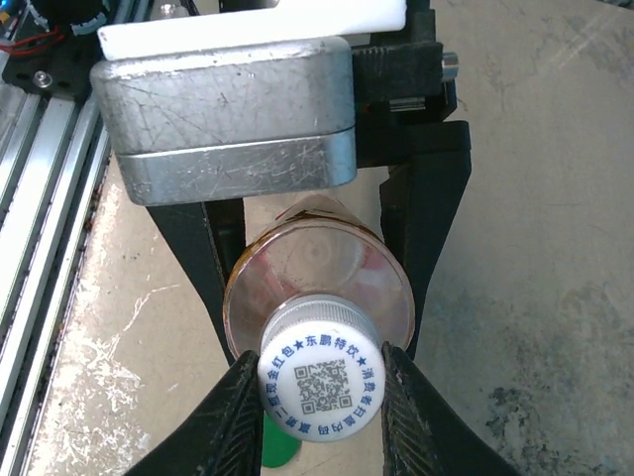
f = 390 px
> wrist cam says up or down from the gripper axis for the bottle?
up
> move needed by the fingertips to reach the white cap, gripper frame
Answer in mm.
0 mm to the left / 9 mm up / 8 mm back
> How far does the TCP still need to travel forward to reach the level of the bottle? Answer in mm.
9 mm
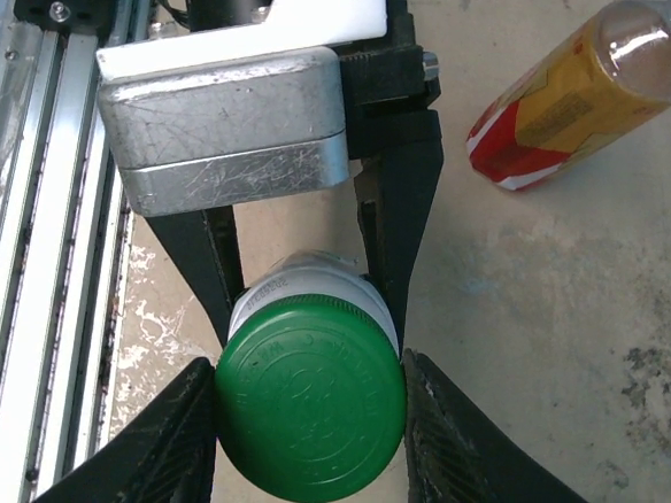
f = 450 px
> wrist cam says up or down from the gripper axis for the bottle at pixel (603, 83)?
up
> How far does the TCP still need to travel forward to reach the level of the bottle at pixel (603, 83)? Answer in mm.
181 mm
